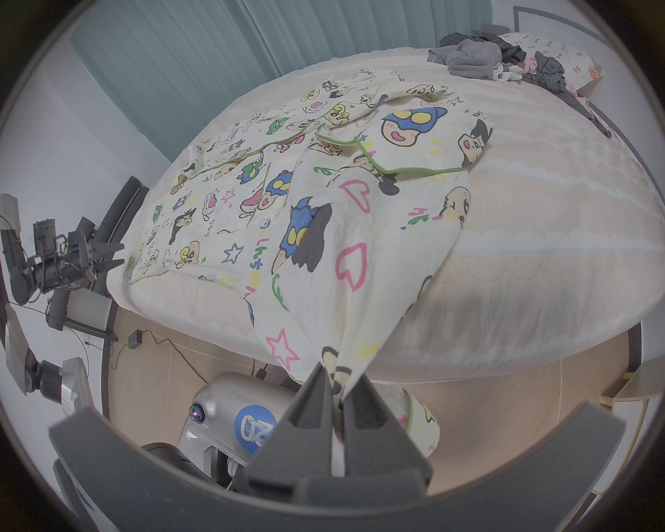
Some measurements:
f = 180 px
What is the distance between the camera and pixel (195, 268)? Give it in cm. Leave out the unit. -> 16.3
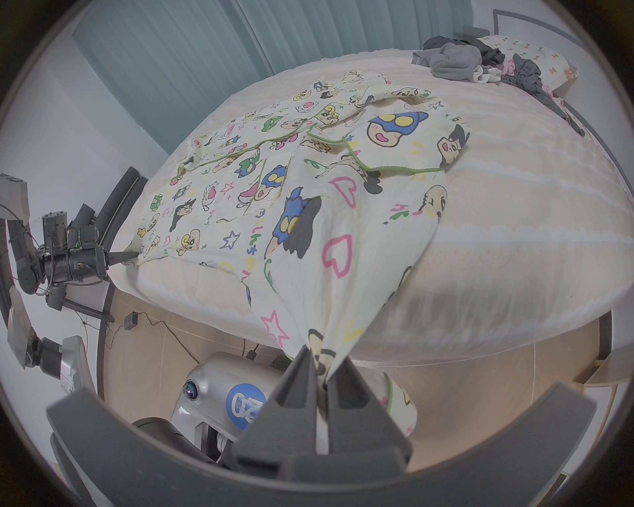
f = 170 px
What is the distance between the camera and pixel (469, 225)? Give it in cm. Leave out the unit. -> 10.0
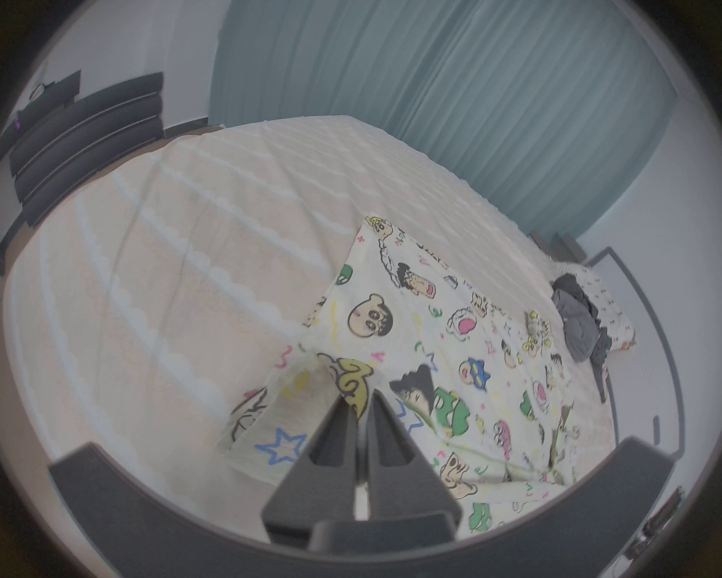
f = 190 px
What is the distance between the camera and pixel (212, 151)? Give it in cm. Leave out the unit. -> 25.6
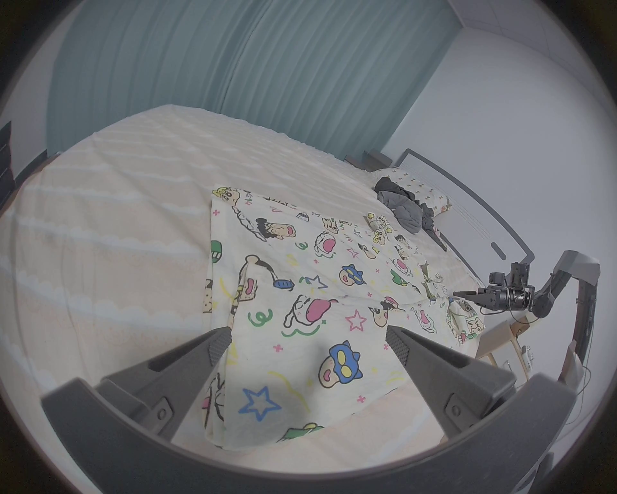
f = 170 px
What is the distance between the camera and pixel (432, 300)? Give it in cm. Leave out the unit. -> 30.3
